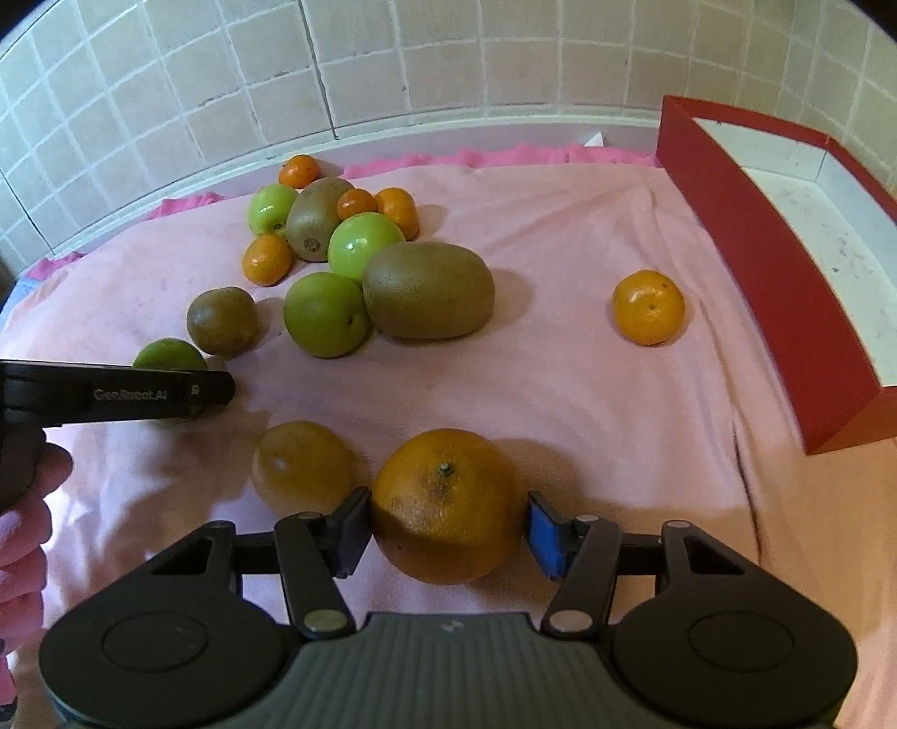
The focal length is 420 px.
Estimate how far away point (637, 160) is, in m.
0.324
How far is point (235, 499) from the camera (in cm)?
18.9
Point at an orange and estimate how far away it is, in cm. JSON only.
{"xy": [447, 497], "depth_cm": 11.9}
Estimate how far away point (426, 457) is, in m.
0.127
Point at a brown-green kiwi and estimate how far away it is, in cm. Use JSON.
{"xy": [421, 289], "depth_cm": 19.8}
